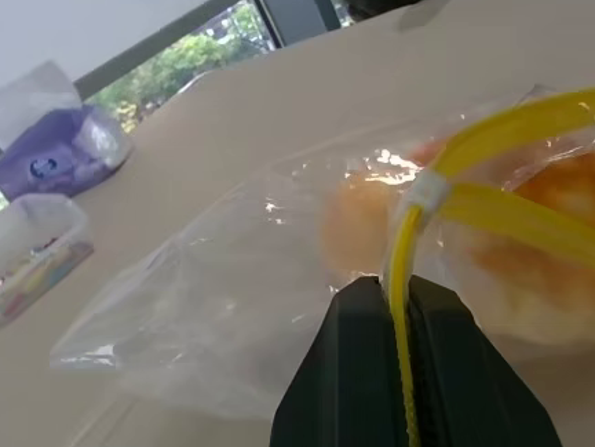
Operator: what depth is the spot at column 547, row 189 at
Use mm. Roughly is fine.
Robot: 122
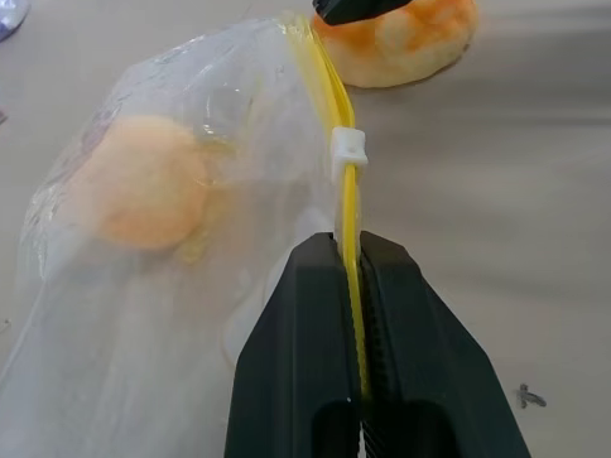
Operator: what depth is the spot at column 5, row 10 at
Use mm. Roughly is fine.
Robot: 500
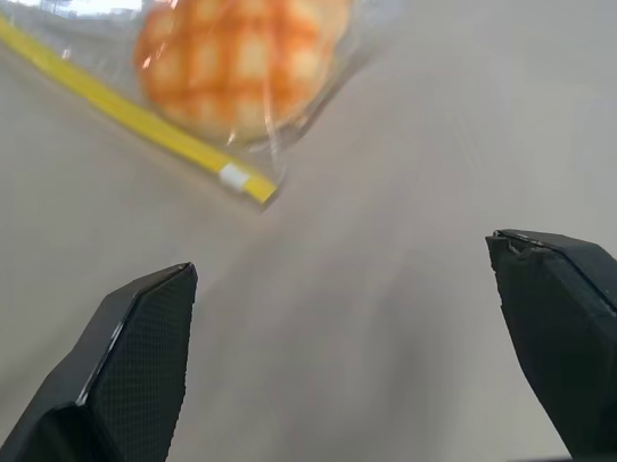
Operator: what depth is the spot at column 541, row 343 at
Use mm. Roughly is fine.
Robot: 77
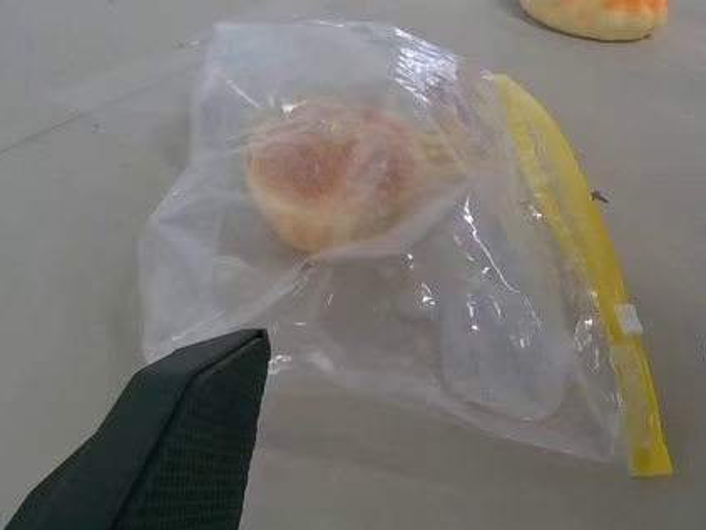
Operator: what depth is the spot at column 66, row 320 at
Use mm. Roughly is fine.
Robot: 179
